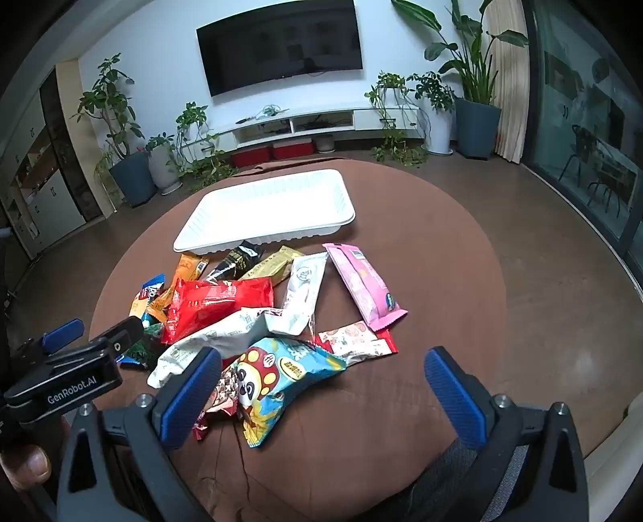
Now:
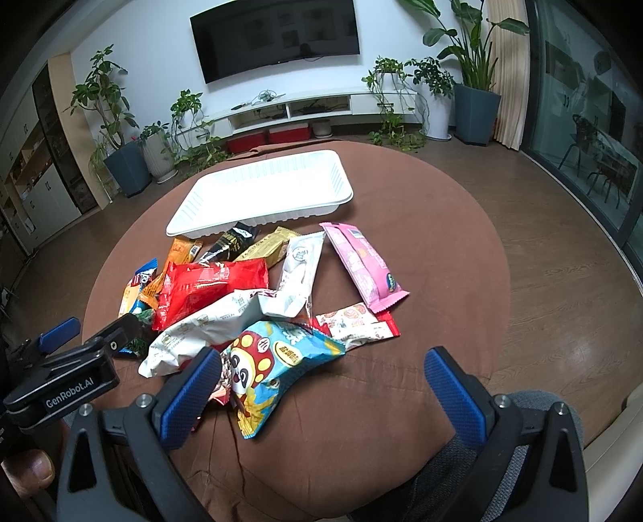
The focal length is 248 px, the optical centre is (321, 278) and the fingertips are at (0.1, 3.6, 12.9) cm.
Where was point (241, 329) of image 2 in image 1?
[248, 344]
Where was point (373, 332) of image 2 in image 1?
[372, 349]
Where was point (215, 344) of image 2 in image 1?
[223, 358]
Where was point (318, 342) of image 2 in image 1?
[320, 358]
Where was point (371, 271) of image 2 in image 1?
[371, 291]
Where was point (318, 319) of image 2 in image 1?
[320, 336]
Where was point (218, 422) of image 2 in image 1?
[224, 432]
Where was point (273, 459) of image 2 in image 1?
[277, 467]
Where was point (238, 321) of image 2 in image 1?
[245, 337]
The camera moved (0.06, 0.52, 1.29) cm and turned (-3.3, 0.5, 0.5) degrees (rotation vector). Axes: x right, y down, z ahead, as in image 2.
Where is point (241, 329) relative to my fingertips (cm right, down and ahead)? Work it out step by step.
In image 1: (248, 344)
Lens distortion: small
With the camera's turn undone = (248, 344) rotated by (3.3, -0.5, -0.5) degrees = (247, 330)
Parallax in x = 247 - 241 = 6 px, too small to triangulate
Depth by eye ≈ 19.5 cm
Right of the camera ≈ -6.6 cm
Down from the camera ≈ 4.2 cm
Offset = (right, down, depth) - fingertips = (-6.6, 4.2, 19.5) - (0.1, 3.6, 12.9) = (-6.7, 0.6, 6.6) cm
Is that point where the fingertips would close? no
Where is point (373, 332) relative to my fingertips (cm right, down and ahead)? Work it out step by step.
In image 1: (372, 349)
Lens distortion: small
With the camera's turn undone = (372, 349) rotated by (3.3, -0.5, -0.5) degrees = (370, 333)
Parallax in x = 370 - 373 = -3 px, too small to triangulate
Depth by eye ≈ 20.5 cm
Right of the camera ≈ 4.4 cm
Down from the camera ≈ 4.7 cm
Offset = (right, down, depth) - fingertips = (4.4, 4.7, 20.5) - (0.1, 3.6, 12.9) = (4.3, 1.1, 7.6) cm
Is that point where the fingertips would close? no
